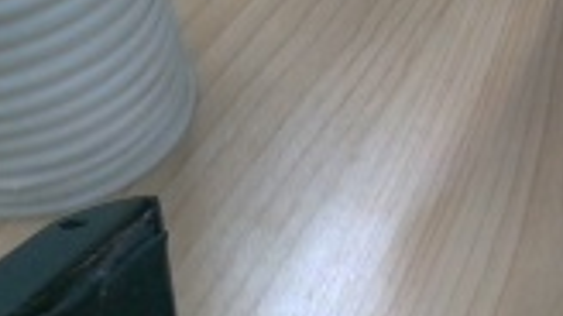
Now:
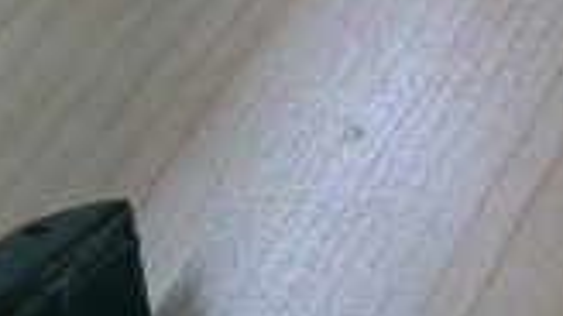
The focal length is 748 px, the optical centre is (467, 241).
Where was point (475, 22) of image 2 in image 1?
out of view
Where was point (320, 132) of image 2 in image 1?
out of view
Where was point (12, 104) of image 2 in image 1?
out of view
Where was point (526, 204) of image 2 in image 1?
out of view
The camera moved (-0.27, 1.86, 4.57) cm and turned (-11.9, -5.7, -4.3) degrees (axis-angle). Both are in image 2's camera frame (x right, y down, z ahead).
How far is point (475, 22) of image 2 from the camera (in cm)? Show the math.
Match in image 1: out of view, so can't triangulate
Depth by eye ≈ 11.7 cm
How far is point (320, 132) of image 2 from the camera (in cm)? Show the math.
Match in image 1: out of view, so can't triangulate
Depth by eye ≈ 10.9 cm
